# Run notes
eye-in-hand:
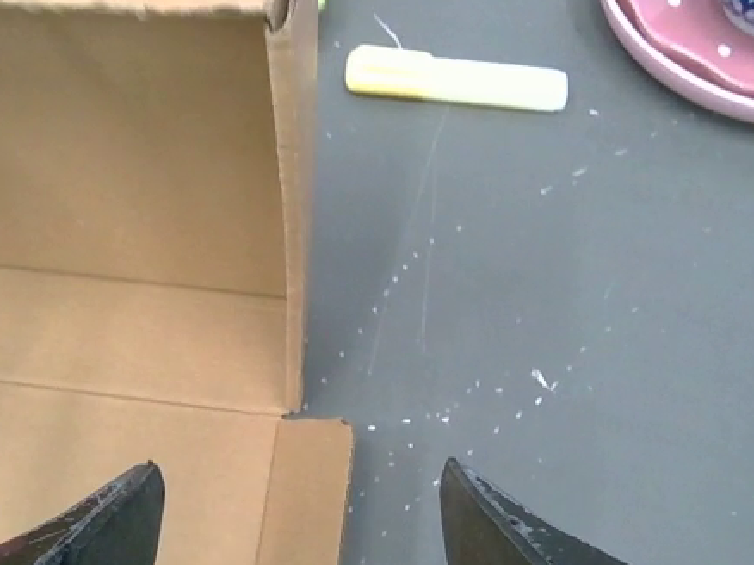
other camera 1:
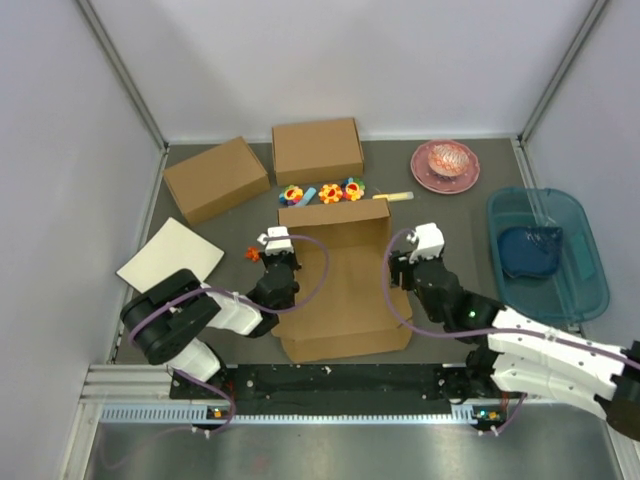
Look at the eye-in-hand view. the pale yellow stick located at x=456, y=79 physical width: 2.3 centimeters
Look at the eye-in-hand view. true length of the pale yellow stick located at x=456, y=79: 11.9 centimeters
